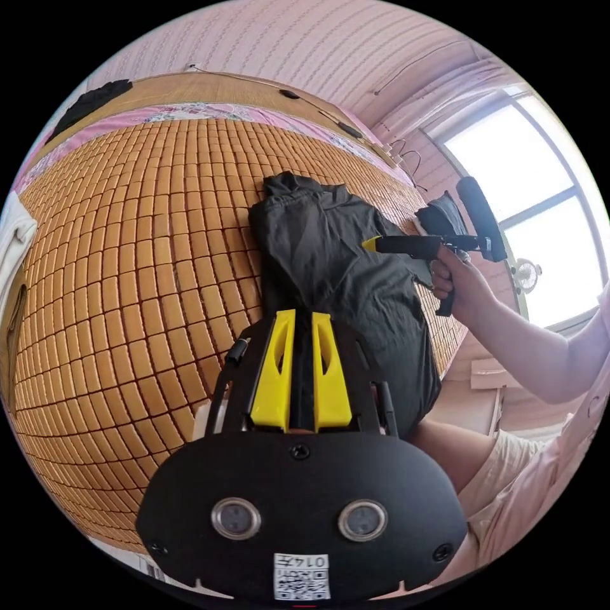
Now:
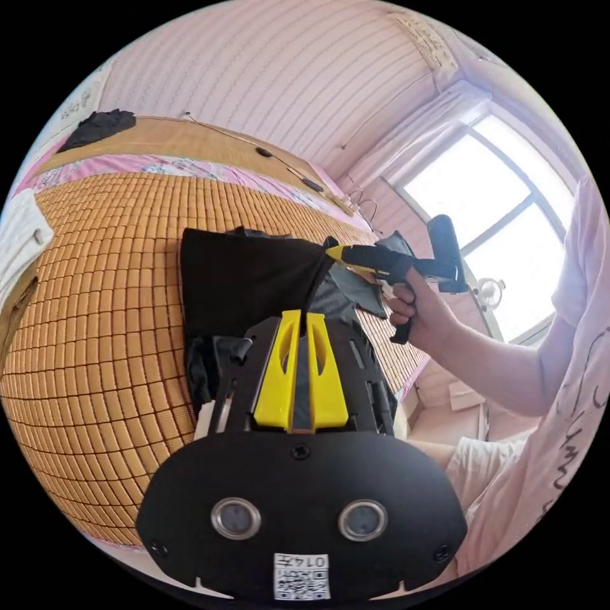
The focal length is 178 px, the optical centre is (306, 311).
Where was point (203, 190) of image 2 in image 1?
[226, 132]
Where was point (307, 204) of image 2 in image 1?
[348, 150]
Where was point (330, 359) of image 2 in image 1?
moved
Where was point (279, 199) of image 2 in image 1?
[318, 142]
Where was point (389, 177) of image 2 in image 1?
[429, 130]
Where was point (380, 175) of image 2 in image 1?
[418, 126]
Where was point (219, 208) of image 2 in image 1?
[251, 150]
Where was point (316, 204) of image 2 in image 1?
[357, 151]
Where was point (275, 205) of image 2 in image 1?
[316, 149]
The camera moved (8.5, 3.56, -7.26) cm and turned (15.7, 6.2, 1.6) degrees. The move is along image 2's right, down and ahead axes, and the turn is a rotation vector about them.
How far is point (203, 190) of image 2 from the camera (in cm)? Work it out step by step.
In image 1: (226, 132)
Lens distortion: too large to triangulate
Depth ≈ 42.2 cm
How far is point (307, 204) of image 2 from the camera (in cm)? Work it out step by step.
In image 1: (348, 150)
Lens distortion: too large to triangulate
Depth ≈ 78.7 cm
